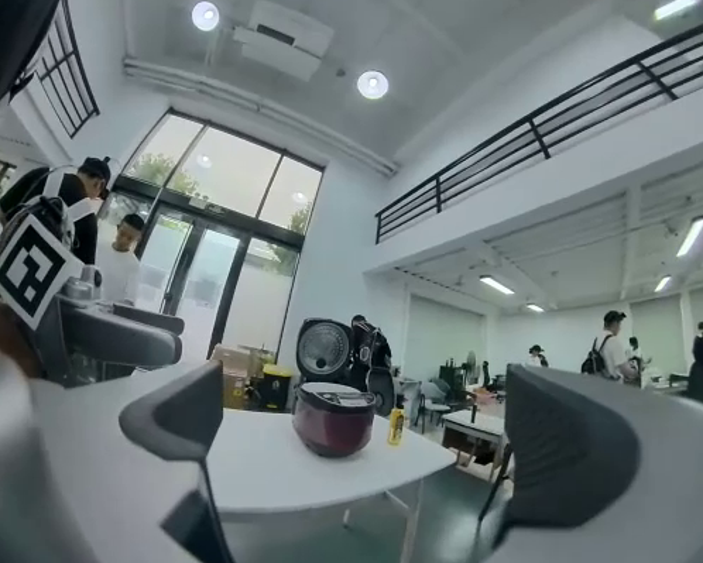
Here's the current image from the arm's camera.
Q1. Looking at this photo, would you say the cooker located at (335, 419) is nearer to the camera than the surface at (177, 172)? (yes/no)
A1. yes

Q2. How far away does the surface at (209, 240) sit from the point where this was shot? A rough figure will do. Spell it out.
A2. three hundred centimetres

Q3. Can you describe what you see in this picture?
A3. A wide-angle view past open gripper fingers shows a dark red rice cooker and a small yellow bottle on a white table, in a high-ceilinged room with tall windows, an upper railing and several people in the background.

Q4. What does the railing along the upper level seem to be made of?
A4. Black-painted metal

Q5. How far does the surface at (428, 122) lie from the point of view of this shot? A rough figure will do. Spell it out.
A5. three hundred fourteen centimetres

Q6. Is the surface at (201, 316) in excess of 500 centimetres from the lens? (yes/no)
A6. no

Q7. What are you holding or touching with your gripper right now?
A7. Nothing; the gripper is open and empty

